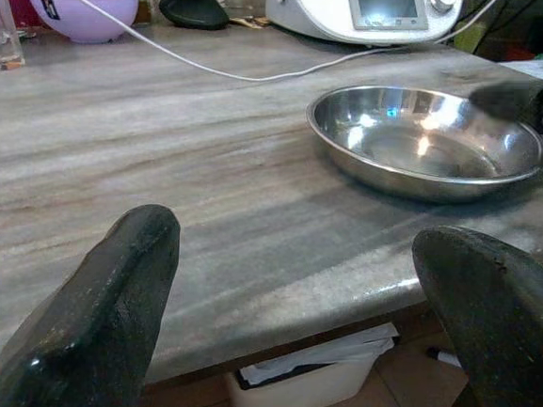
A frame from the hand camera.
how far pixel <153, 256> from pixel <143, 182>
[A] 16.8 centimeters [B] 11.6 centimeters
A
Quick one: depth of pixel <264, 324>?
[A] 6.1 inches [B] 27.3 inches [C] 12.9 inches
A
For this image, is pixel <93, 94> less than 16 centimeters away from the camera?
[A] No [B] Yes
A
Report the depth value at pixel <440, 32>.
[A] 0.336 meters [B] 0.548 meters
B
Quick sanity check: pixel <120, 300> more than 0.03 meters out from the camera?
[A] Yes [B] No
A
